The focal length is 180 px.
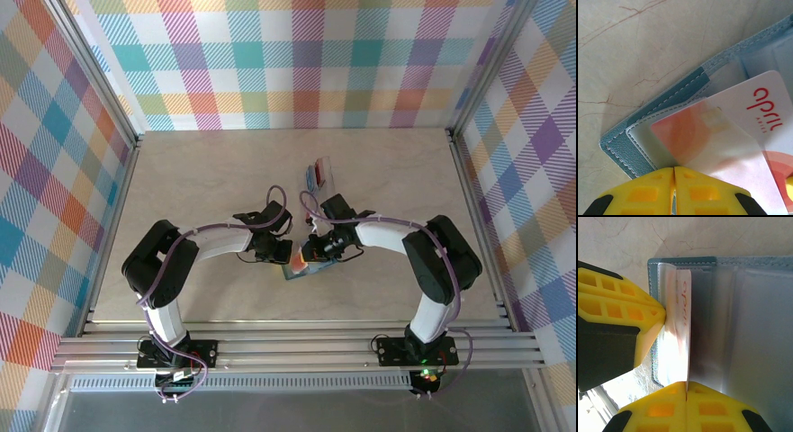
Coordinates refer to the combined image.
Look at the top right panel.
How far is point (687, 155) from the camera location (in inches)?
3.48

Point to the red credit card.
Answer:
[755,116]

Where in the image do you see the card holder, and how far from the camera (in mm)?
[619,148], 80 mm

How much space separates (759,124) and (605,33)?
7.6cm

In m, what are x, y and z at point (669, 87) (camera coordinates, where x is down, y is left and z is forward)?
(-0.009, 0.008, 0.083)

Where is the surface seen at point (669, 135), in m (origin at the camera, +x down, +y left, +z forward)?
(0.013, 0.007, 0.083)

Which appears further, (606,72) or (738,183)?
(738,183)

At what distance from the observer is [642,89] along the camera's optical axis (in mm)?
79

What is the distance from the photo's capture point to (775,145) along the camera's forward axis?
8.6 cm

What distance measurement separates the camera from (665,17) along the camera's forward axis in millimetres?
75

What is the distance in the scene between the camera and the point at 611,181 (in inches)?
3.27

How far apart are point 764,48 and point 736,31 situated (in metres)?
0.02

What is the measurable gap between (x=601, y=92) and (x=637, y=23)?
0.107 feet

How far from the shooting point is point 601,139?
0.251 ft

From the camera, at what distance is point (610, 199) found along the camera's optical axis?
0.193ft

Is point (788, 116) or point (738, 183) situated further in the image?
point (738, 183)

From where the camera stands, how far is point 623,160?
0.08 meters
